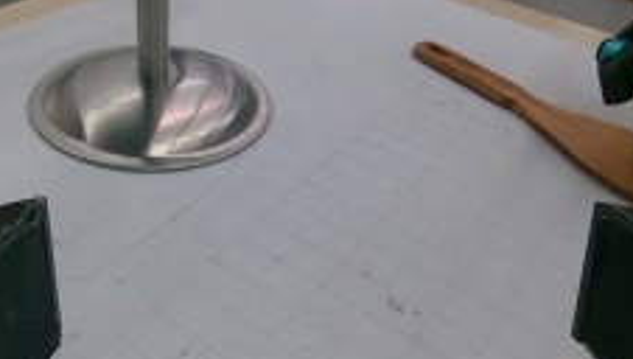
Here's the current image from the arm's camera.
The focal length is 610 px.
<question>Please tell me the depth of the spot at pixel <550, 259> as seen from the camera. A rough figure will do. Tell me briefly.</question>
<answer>It's roughly 318 mm from the lens.</answer>
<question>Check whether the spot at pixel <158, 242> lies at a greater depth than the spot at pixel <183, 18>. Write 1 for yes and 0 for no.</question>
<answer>0</answer>
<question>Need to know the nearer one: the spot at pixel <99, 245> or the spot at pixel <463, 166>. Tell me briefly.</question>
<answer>Should be the spot at pixel <99, 245>.</answer>
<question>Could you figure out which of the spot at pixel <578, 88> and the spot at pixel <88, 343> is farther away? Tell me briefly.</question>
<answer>That would be the spot at pixel <578, 88>.</answer>
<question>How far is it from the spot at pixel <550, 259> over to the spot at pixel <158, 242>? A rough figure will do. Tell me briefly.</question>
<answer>196 mm</answer>
